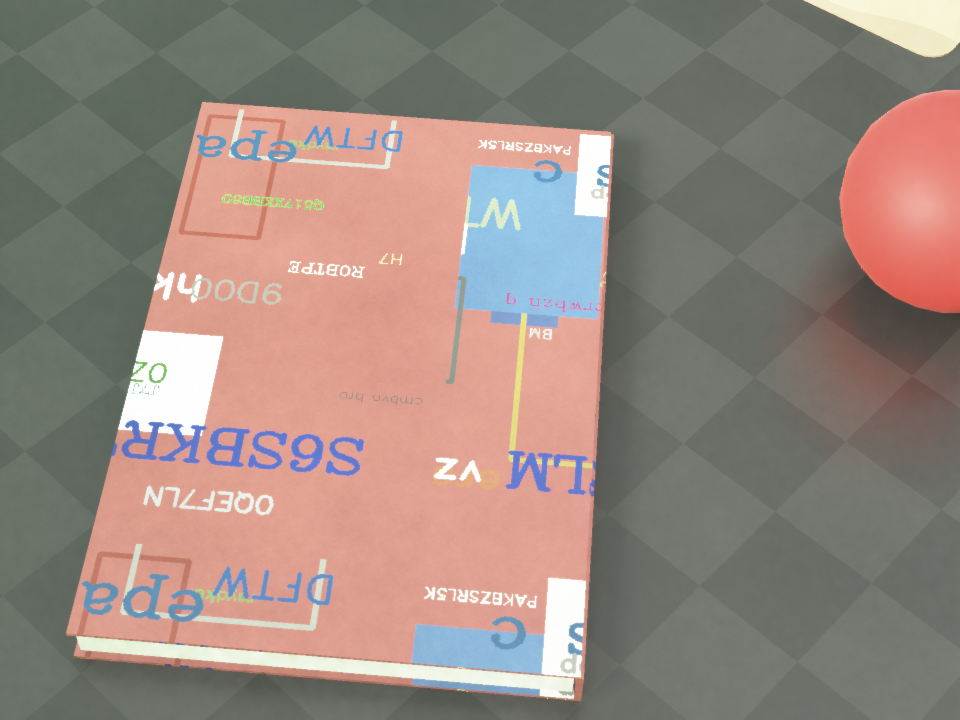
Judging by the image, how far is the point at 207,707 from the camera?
0.475 meters

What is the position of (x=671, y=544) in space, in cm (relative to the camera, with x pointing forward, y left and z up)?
(50.8, -5.5, -5.3)

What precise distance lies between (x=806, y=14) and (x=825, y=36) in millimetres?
13

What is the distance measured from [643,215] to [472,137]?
6.2 centimetres

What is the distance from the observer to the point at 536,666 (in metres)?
0.469

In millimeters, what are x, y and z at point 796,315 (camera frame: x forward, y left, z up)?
(560, -100, 14)

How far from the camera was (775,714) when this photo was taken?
0.477 meters

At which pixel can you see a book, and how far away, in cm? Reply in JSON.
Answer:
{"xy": [363, 408], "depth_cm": 51.9}

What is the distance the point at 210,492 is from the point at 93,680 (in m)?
0.060

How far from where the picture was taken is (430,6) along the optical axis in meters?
0.645

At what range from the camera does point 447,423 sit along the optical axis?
516mm

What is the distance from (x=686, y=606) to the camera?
1.628 ft

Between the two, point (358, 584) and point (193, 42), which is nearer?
point (358, 584)

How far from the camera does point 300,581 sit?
483 mm

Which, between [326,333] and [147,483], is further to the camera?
[326,333]

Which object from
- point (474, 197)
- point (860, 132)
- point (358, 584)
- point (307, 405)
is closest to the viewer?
point (358, 584)

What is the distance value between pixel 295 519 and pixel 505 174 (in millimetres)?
145

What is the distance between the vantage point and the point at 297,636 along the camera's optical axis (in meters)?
0.473
